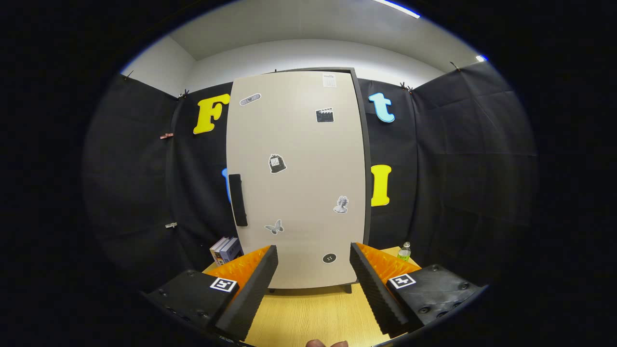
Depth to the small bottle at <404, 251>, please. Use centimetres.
approx. 55.9 cm

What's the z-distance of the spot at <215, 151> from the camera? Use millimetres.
approx. 774 mm

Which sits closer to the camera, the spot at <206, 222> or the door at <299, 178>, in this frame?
the door at <299, 178>

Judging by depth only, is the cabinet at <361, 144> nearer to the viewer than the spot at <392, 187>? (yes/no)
yes

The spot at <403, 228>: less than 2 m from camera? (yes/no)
yes

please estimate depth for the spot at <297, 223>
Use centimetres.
approx. 37.4 cm

